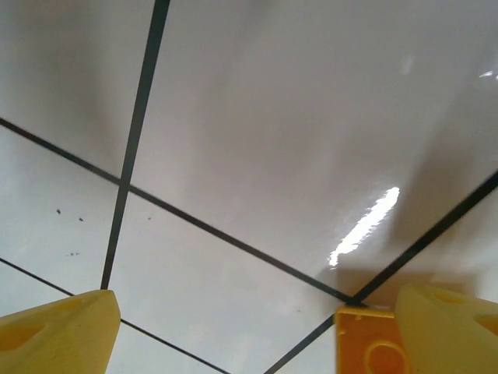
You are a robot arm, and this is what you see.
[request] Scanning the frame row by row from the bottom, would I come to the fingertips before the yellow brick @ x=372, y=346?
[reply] No.
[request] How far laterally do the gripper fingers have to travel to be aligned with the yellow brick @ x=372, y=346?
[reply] The TCP must translate sideways to align with the yellow brick @ x=372, y=346, by 4cm to the right.
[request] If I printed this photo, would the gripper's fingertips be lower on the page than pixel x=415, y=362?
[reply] No.
